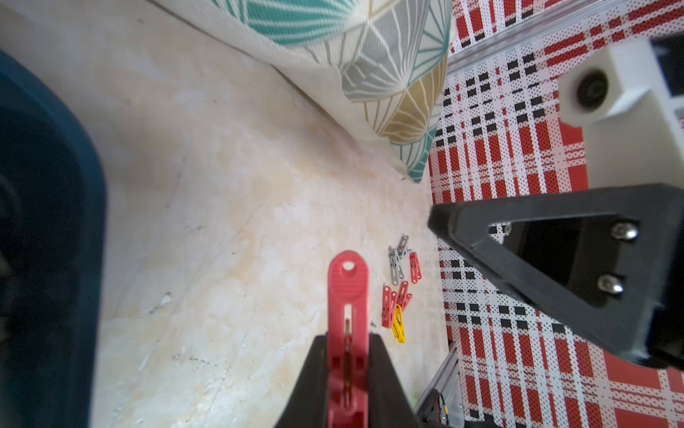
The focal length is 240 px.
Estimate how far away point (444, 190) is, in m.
0.713
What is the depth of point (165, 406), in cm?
14.6
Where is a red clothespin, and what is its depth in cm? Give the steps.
Position in the image: (347, 271)
Edge pixels: (327, 339), (368, 339)
Size in pixels = 368 - 327 = 41 px
Real size ~ 1.2 cm
Depth = focal length * real size / size in pixels = 240 * 1.2 / 41 = 7.0 cm
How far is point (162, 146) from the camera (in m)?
0.161
